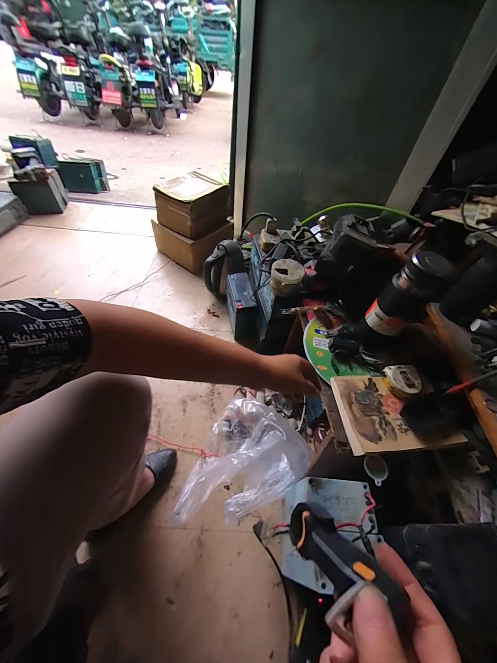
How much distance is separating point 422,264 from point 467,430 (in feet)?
1.244

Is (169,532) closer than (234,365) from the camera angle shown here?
No

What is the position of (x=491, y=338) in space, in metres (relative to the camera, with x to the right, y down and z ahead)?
(0.487, 0.015, 0.511)

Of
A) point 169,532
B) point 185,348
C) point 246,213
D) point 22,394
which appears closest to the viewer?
point 22,394

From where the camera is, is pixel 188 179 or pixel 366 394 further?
pixel 188 179

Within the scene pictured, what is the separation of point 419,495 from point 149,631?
23.73 inches

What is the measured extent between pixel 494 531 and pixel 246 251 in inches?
46.24

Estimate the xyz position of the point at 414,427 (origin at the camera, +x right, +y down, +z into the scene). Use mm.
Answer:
(306, 176, 470)

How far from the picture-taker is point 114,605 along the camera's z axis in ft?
1.687

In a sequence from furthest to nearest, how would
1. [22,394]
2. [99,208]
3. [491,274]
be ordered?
[99,208]
[491,274]
[22,394]

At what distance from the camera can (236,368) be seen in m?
0.350

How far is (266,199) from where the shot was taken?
120.5 cm

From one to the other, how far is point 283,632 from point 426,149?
3.628ft

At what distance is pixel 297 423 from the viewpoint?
0.770m

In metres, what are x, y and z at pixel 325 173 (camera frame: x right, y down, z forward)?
(0.320, -0.654, 1.057)

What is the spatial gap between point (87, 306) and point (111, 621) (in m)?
0.640

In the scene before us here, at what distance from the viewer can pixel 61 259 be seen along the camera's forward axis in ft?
4.058

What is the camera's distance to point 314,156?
3.423 ft

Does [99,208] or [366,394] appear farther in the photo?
[99,208]

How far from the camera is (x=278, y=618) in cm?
52.6

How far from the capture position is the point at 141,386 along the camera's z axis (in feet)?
1.163

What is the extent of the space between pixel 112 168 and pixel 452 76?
235.2 cm

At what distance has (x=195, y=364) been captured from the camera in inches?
13.24
